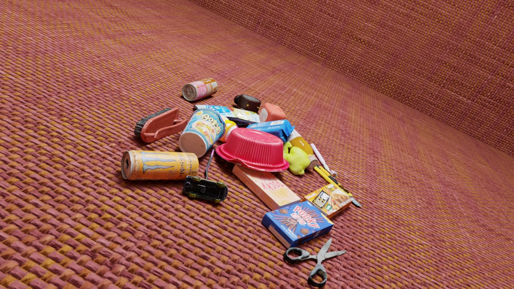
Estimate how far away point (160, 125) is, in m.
0.850
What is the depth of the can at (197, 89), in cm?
120.9
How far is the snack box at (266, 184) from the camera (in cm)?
87.3
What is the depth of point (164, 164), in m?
0.714
